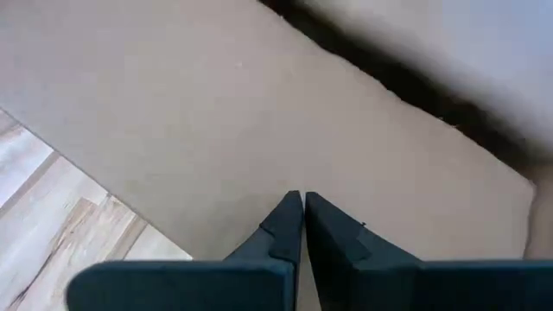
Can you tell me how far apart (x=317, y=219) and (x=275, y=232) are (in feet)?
0.056

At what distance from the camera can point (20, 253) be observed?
30.5cm

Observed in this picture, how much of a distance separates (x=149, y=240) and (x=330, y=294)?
31.6 centimetres

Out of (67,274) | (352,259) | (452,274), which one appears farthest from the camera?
(67,274)

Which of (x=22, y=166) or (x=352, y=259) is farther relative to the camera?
(x=22, y=166)

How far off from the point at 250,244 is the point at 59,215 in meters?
0.363

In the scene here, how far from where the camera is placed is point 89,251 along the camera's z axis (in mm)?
317

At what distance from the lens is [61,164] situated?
0.343 meters

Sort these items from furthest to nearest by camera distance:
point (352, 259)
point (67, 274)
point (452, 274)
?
point (67, 274)
point (352, 259)
point (452, 274)

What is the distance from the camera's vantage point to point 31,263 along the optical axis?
304mm

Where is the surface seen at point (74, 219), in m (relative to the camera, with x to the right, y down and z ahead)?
(-0.240, 0.072, 0.326)

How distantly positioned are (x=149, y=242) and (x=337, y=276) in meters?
0.322

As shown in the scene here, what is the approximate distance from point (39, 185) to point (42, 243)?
6.9 centimetres

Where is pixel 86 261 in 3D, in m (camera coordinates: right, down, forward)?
(-0.218, 0.117, 0.314)

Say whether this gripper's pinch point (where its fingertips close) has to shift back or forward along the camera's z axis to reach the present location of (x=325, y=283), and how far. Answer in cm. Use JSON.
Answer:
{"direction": "back", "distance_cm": 3.2}

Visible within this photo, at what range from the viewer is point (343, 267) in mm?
62

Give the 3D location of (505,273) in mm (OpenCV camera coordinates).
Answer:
(28, 14, 35)

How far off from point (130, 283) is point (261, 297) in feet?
0.054

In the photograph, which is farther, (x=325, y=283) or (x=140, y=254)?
(x=140, y=254)

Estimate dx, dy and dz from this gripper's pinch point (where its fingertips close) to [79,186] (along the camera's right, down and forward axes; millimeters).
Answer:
(-253, 15, 230)

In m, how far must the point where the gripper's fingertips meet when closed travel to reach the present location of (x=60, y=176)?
0.359

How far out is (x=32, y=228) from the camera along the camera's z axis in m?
0.315

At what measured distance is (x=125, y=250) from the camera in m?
0.325

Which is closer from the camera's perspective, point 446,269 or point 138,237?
point 446,269

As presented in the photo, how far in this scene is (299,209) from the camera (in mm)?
88

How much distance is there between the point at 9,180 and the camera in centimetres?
32.7
